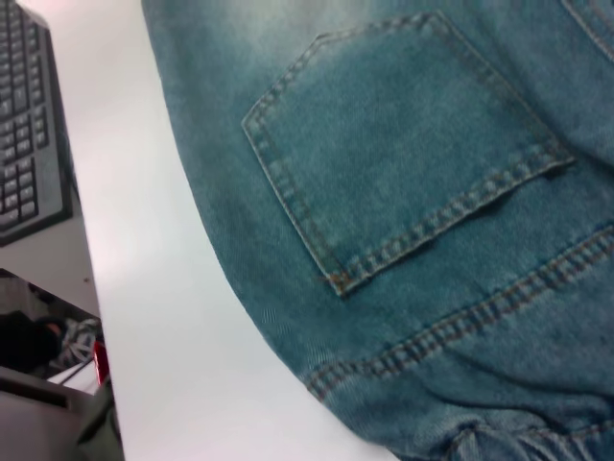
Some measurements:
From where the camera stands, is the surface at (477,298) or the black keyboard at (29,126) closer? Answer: The surface at (477,298)
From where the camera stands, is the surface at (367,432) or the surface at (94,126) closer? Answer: The surface at (367,432)
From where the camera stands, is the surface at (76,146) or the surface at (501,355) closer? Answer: The surface at (501,355)
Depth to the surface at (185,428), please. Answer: About 10.1 in
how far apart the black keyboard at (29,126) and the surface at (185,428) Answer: About 22.9 in
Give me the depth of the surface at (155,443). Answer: About 10.2 in
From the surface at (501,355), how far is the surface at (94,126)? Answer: About 10.5 in
